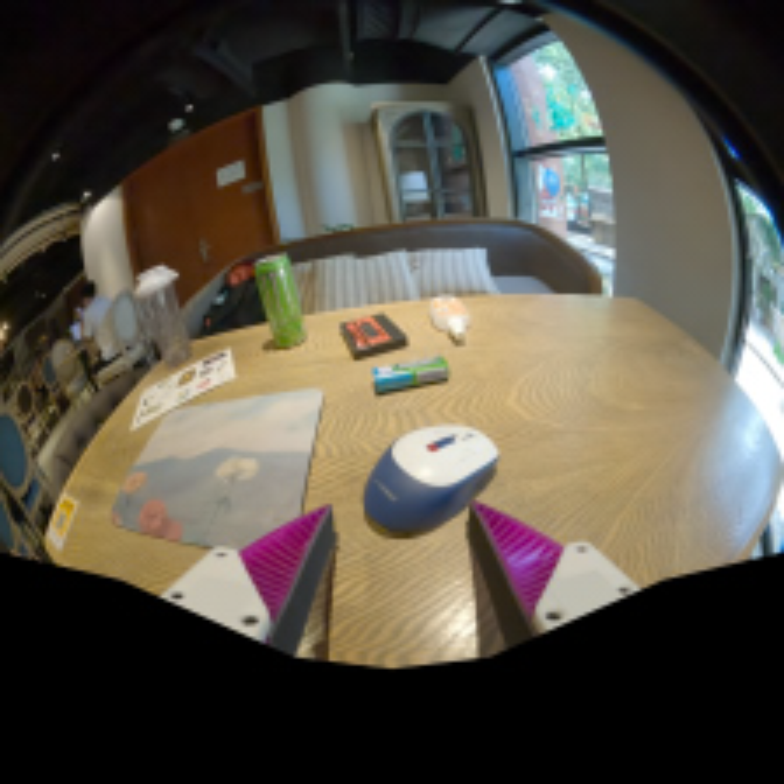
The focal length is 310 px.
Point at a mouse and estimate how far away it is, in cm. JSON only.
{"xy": [425, 477], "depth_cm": 19.8}
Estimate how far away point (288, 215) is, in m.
2.486
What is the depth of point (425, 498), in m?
0.191
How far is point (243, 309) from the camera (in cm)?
125.2
